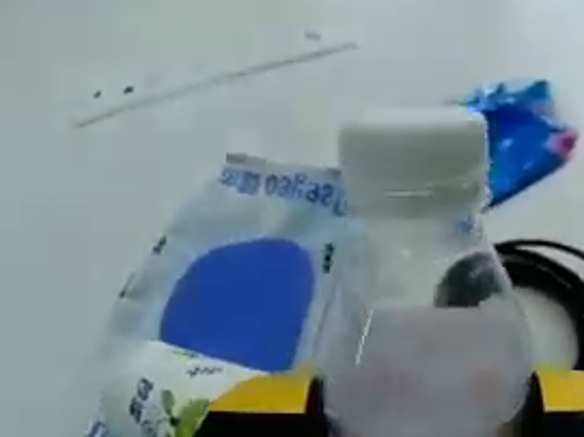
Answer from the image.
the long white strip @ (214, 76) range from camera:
0.41 metres
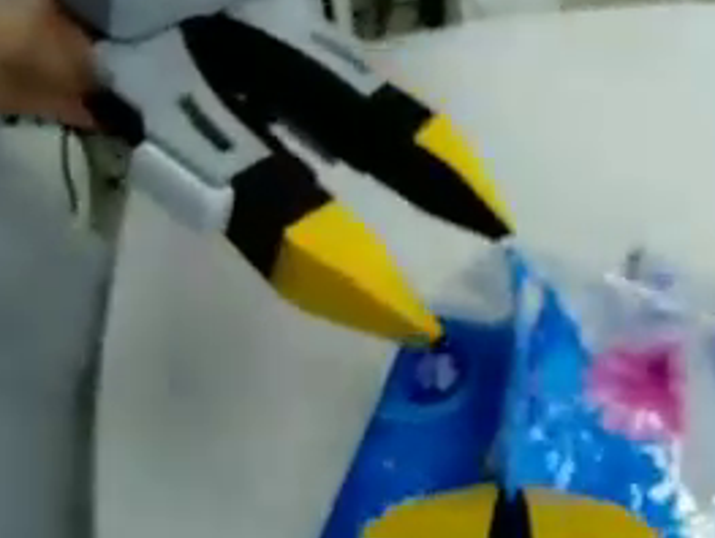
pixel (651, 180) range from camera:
0.34 metres
